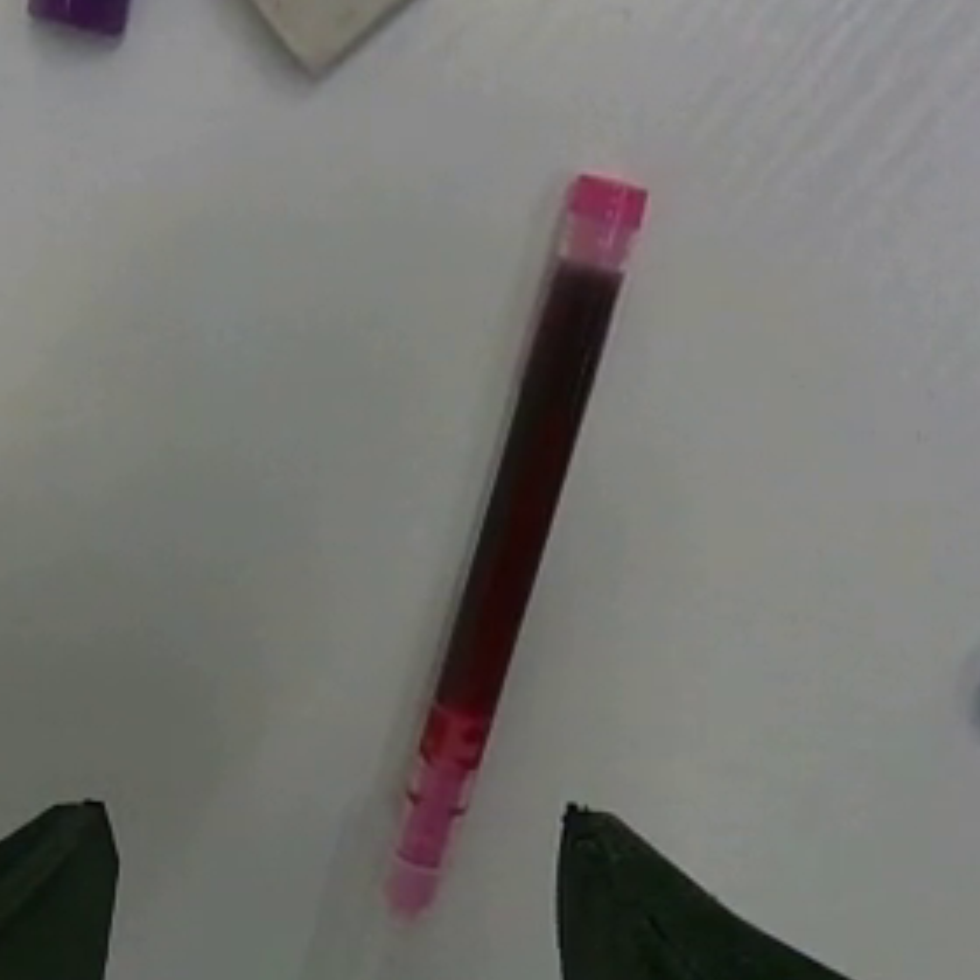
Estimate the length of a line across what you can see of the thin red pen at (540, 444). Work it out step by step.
True size ≈ 11.4 cm
Edges: (412, 914), (612, 182)
Size in pixels = √((612 − 412)² + (914 − 182)²) = 759 px
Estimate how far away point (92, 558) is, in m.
0.199
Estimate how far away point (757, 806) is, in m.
0.213
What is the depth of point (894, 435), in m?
0.190
